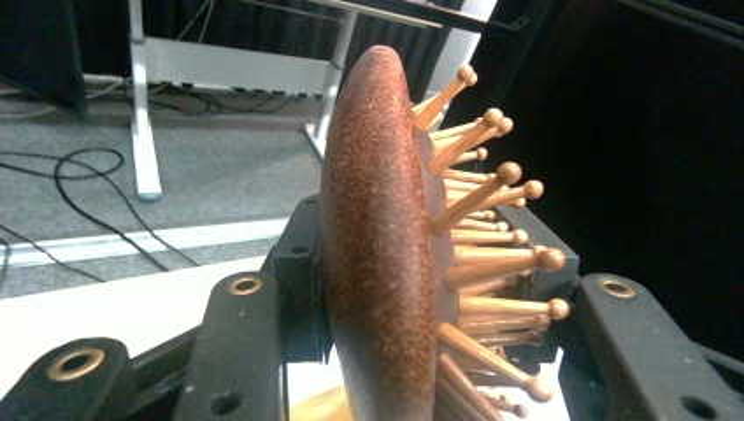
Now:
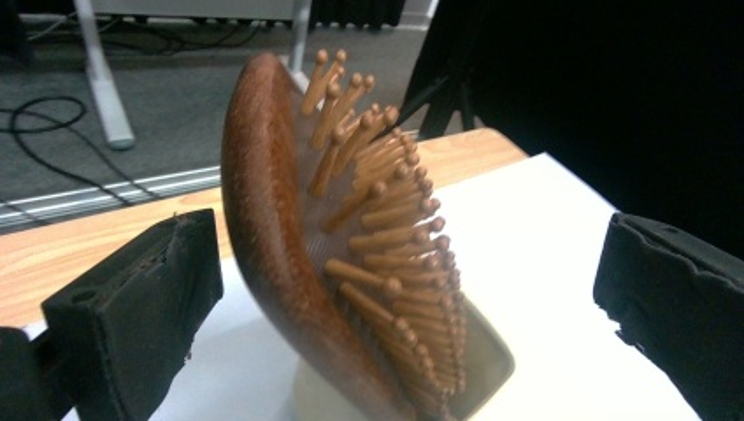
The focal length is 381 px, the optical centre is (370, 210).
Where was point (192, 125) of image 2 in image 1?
[216, 183]
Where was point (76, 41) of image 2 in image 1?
[127, 100]
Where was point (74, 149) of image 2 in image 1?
[106, 198]
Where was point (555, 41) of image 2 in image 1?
[564, 133]
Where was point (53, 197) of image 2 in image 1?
[78, 241]
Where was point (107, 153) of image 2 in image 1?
[135, 203]
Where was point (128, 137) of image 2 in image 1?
[157, 190]
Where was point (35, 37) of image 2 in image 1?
[94, 95]
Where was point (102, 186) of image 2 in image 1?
[124, 234]
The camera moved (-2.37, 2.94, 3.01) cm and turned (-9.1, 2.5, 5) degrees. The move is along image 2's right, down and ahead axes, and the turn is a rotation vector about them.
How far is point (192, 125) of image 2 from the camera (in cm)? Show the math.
Same point in image 1: (216, 183)
Lens distortion: small
With the camera's turn undone = (216, 183) rotated by (9.1, -2.5, -5) degrees = (188, 135)
Disparity in y = 135 - 125 = 10 px
Pixels from centre = 135 - 210 = -75 px
Depth = (focal length * move down - pixels from centre * move ahead) / disparity = (381 * 2.94 - (-75) * 3.01) / 10 = (1120.14 - (-225.75)) / 10 = 1345.89 / 10 = 134.6 cm
